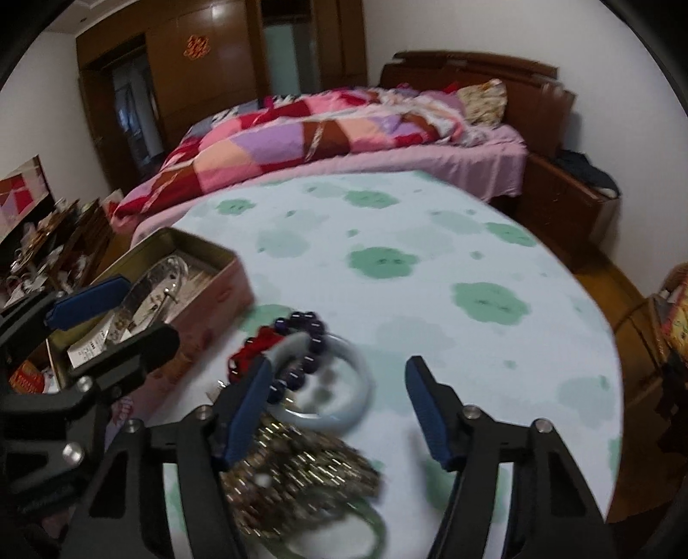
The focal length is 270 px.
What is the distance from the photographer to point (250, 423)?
8.3 centimetres

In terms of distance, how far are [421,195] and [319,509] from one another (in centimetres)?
34.6

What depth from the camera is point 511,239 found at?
24.7 cm

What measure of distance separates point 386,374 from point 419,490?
8.2cm

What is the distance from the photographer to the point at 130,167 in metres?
2.591

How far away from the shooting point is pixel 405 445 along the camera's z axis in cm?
13.6

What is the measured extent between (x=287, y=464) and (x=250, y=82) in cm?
346.3

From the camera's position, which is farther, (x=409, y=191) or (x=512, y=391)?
(x=409, y=191)

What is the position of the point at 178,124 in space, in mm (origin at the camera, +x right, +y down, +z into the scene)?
(-1861, -2002, 2232)

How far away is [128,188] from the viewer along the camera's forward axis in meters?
2.536

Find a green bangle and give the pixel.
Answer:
[370,529]

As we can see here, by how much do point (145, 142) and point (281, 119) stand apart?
14.083 ft

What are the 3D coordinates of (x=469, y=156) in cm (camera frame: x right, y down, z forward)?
(60.2, -61.8, 96.2)

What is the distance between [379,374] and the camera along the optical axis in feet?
0.565

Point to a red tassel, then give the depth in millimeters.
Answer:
[254,344], 172 millimeters

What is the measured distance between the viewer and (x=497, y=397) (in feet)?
0.472

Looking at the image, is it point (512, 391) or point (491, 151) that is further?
point (491, 151)

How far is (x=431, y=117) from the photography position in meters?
1.011

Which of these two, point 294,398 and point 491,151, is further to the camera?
point 491,151

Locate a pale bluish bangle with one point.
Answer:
[344, 400]
